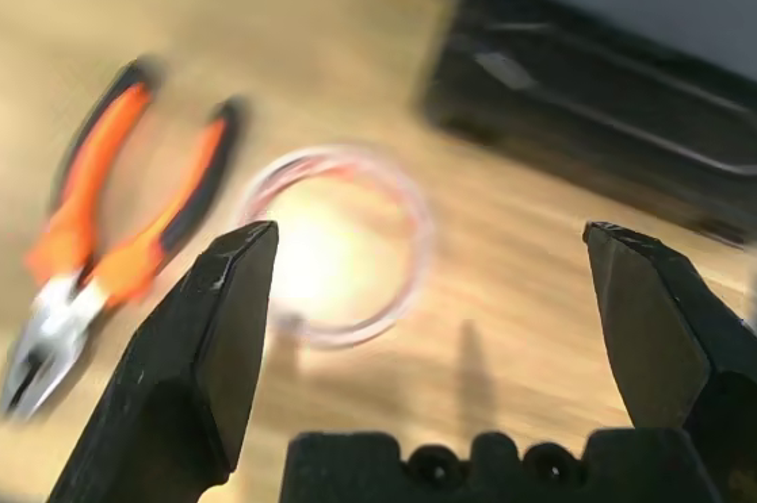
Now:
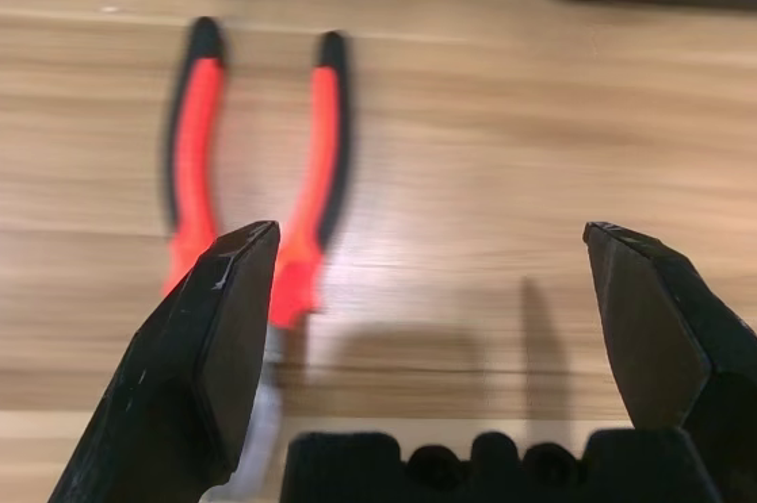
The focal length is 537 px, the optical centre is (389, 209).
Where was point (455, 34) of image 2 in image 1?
[333, 127]
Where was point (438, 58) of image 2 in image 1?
[312, 141]
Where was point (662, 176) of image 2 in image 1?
[450, 283]
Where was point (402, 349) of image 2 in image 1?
hidden
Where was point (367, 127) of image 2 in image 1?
[238, 177]
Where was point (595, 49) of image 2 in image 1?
[436, 171]
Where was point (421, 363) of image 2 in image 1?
hidden
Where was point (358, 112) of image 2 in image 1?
[235, 164]
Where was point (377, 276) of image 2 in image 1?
hidden
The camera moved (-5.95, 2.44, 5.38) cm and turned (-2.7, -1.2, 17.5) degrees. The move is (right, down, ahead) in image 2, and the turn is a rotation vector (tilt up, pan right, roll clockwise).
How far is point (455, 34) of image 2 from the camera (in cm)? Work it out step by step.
Match in image 1: (333, 127)
Lens distortion: small
Without the rotation = (333, 127) rotated by (2.7, 1.2, -17.5) degrees = (318, 121)
Parallax in x = 318 - 455 = -137 px
Pixels from centre = 318 - 389 = -71 px
Depth = (focal length × move right - pixels from centre × move ahead) / parallax = (537 × (-5.95) - (-71) × 5.38) / (-137) = (-3195.15 - (-381.98)) / (-137) = -2813.17 / (-137) = 20.5 cm
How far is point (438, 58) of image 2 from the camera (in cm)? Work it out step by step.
Match in image 1: (312, 141)
Lens distortion: small
Without the rotation = (312, 141) rotated by (2.7, 1.2, -17.5) degrees = (302, 141)
Parallax in x = 302 - 438 = -136 px
Pixels from centre = 302 - 389 = -87 px
Depth = (focal length × move right - pixels from centre × move ahead) / parallax = (537 × (-5.95) - (-87) × 5.38) / (-136) = (-3195.15 - (-468.06)) / (-136) = -2727.09 / (-136) = 20.1 cm
